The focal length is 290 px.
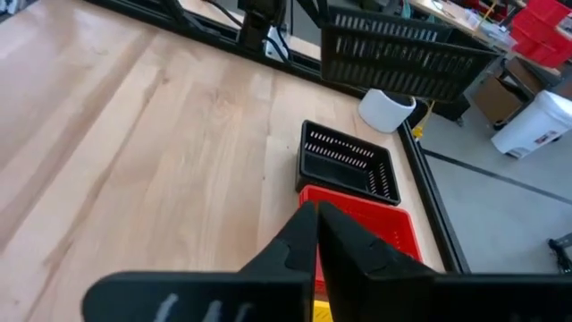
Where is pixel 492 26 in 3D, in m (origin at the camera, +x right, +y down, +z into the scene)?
(1.613, -1.073, 2.248)

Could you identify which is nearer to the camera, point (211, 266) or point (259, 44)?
point (211, 266)

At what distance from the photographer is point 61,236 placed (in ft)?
0.917

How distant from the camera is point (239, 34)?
1.947 ft

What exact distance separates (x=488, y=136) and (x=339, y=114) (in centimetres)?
306.9

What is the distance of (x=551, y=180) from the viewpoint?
9.302 feet

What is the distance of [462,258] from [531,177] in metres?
3.061

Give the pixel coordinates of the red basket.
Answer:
(375,233)

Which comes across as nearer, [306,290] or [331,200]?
[306,290]

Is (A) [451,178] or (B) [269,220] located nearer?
(B) [269,220]

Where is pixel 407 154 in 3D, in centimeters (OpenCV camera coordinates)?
(24.7, -1.8, 58.7)

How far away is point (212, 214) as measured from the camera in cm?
35.3

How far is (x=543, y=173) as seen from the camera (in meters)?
2.856

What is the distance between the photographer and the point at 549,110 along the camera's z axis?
2.420 m

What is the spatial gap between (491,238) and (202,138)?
7.153ft

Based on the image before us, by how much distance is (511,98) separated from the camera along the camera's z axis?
3.030m

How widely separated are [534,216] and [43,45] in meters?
3.060

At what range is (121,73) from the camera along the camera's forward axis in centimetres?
44.5
